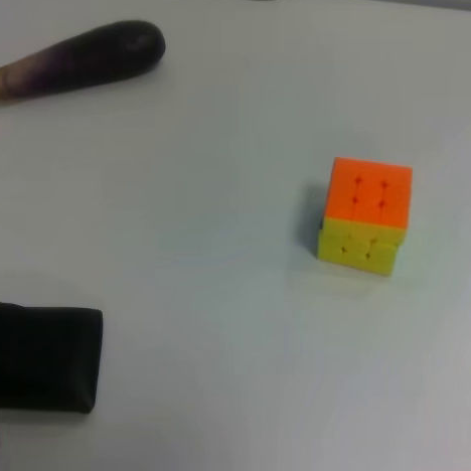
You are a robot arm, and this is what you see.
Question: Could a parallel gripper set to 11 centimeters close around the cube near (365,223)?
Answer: yep

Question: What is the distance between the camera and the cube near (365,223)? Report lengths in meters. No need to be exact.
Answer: 0.38 meters

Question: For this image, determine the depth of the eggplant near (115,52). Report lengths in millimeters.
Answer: 505 millimeters

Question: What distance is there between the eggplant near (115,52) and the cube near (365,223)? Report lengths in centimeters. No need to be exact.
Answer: 27 centimeters

